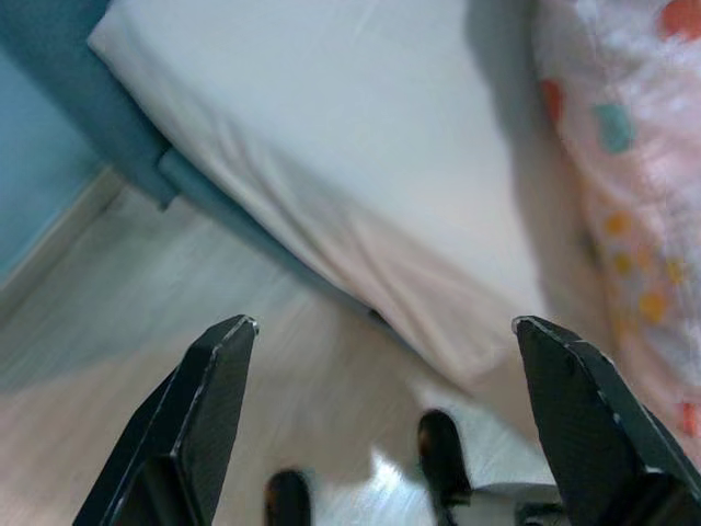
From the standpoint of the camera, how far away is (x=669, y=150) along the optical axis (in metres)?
0.204

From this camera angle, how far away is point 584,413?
0.263 ft

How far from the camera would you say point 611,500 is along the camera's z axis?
0.072 metres

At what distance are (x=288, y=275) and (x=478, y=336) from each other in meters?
0.467

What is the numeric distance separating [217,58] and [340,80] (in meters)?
0.089

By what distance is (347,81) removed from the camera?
30.4cm

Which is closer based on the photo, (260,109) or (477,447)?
(260,109)

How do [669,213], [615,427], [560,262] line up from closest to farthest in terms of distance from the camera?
[615,427]
[669,213]
[560,262]

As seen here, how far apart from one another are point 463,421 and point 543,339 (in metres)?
0.657

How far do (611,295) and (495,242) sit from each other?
7.1cm

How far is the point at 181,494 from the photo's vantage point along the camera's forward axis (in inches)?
2.71

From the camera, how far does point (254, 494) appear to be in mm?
641

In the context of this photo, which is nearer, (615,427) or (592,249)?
(615,427)

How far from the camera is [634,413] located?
0.241ft

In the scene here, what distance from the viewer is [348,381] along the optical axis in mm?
698

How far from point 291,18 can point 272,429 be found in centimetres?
55.8

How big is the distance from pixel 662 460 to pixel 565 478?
0.91 inches

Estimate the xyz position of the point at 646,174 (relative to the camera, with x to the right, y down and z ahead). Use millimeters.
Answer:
(142, -41, 215)

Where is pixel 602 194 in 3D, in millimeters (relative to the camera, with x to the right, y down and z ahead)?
(136, -36, 242)

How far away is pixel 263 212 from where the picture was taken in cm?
34.4

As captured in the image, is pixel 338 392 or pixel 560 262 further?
pixel 338 392

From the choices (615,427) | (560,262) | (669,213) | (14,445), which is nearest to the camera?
(615,427)

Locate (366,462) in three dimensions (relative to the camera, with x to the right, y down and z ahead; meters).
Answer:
(0.019, 0.307, 0.670)
